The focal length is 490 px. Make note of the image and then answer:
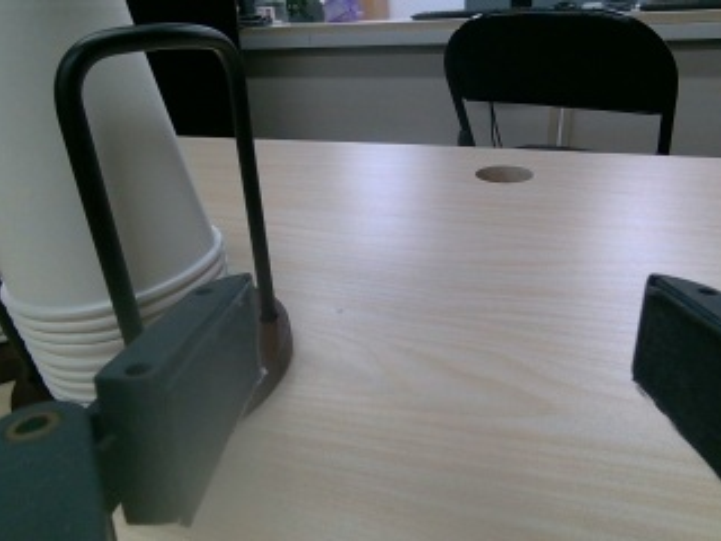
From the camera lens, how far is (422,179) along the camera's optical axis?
420mm

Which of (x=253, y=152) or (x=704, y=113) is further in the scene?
(x=704, y=113)

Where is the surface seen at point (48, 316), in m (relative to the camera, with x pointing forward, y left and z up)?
(0.163, 0.098, -0.015)

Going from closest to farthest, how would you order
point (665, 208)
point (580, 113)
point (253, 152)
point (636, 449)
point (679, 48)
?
point (636, 449), point (253, 152), point (665, 208), point (679, 48), point (580, 113)

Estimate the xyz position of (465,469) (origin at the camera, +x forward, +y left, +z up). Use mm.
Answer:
(158, -35, -65)

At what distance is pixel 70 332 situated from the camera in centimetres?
16.5

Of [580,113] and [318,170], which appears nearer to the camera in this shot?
[318,170]

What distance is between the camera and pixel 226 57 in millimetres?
170

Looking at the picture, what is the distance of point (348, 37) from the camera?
156.5cm

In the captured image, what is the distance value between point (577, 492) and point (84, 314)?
0.539 feet

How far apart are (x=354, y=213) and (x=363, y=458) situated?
0.226 metres

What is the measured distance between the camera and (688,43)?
1.191 meters

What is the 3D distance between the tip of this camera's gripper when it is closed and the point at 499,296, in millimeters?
147

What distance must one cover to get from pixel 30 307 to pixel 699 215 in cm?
36.9

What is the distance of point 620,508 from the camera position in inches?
5.49

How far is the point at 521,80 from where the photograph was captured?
922 mm

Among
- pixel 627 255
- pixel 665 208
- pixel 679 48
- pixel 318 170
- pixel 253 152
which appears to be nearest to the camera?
pixel 253 152

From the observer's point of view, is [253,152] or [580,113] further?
[580,113]

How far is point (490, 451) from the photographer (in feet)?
0.536

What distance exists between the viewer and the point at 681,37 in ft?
3.898

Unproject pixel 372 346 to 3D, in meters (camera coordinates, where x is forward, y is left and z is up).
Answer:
(0.222, -0.006, -0.034)

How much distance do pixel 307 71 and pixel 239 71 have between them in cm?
162.1

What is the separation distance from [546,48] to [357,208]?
0.679 metres

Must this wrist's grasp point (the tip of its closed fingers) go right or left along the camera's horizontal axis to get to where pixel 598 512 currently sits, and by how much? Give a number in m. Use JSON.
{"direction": "right", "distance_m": 0.052}

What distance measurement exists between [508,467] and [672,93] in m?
0.855

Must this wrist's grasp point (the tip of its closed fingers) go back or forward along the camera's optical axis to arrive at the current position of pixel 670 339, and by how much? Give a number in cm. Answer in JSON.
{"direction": "back", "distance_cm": 2.9}

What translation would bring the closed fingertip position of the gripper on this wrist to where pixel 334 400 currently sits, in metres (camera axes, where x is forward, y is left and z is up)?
(0.082, 0.028, -0.044)
